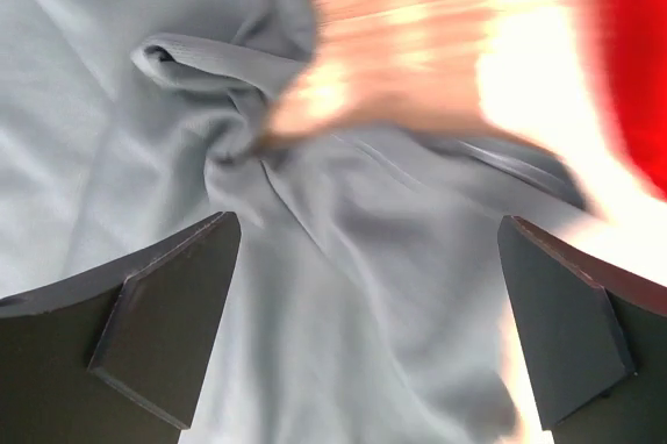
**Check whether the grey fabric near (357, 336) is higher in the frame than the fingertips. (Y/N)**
N.

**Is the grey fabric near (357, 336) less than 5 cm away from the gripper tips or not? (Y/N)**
N.

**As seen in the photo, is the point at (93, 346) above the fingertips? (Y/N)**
N.

